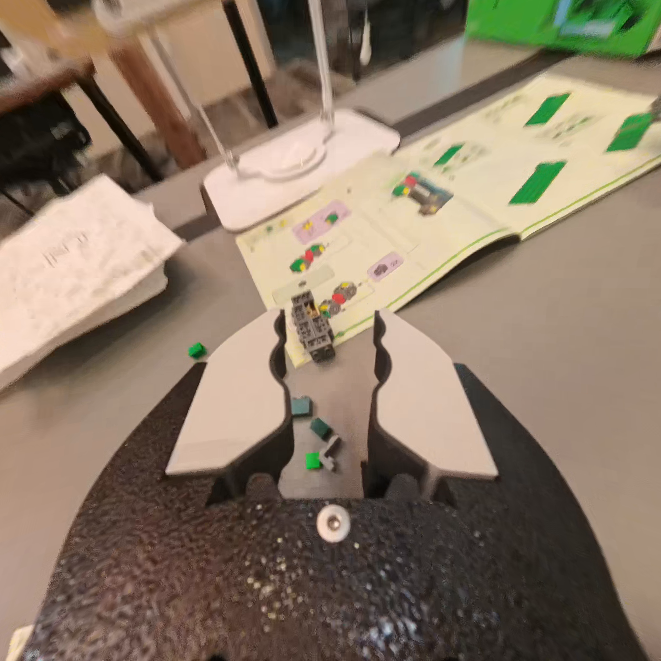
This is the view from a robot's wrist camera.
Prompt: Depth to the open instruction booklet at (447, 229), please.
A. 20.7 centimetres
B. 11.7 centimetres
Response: A

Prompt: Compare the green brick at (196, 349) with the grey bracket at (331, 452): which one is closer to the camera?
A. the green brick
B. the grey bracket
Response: B

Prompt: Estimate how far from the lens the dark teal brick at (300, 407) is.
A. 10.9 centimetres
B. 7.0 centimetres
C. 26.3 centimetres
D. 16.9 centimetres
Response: D

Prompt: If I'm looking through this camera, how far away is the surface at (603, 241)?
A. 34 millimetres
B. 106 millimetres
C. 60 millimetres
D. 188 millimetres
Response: D

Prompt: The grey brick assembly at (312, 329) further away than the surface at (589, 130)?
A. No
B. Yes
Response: A

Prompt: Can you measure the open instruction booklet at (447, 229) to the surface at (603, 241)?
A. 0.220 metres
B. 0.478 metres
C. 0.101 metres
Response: C

